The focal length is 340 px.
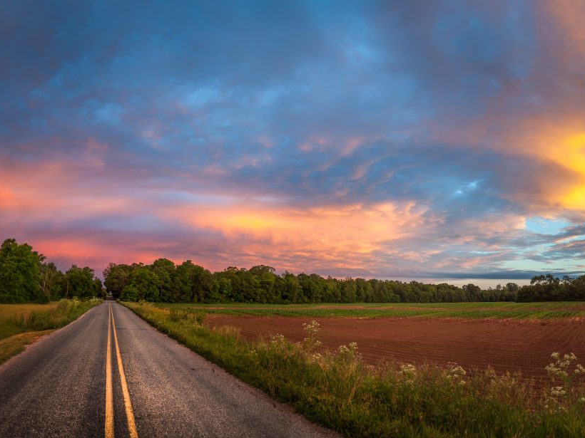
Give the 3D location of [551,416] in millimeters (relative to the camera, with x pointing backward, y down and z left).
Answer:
(-6601, 3696, -4777)

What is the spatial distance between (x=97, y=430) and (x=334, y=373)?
5.76 m

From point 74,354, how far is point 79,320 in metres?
24.4

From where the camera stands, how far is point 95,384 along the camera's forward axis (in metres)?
9.14

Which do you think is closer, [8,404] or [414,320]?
[8,404]

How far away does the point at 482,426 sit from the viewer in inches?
247

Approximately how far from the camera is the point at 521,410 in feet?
22.6

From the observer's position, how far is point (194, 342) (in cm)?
1649

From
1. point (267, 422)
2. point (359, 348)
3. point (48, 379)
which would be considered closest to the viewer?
point (267, 422)

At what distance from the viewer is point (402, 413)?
687 cm

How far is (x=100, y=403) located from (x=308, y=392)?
15.9 ft

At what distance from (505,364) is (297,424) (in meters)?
20.3

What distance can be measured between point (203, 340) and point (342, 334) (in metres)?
22.6

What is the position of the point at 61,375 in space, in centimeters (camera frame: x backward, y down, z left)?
(-1007, 501, 735)

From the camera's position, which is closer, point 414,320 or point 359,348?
point 359,348

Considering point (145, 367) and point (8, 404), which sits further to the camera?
point (145, 367)

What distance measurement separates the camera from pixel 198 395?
26.8 ft

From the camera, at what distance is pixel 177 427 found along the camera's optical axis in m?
6.03

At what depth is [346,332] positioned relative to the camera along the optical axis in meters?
38.4

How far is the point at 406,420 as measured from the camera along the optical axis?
633 cm

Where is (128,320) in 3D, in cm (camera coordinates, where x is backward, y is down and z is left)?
(-3418, 1087, 1738)

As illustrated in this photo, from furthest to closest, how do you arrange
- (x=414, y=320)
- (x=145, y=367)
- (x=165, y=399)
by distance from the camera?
(x=414, y=320), (x=145, y=367), (x=165, y=399)

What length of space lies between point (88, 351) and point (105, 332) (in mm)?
9438
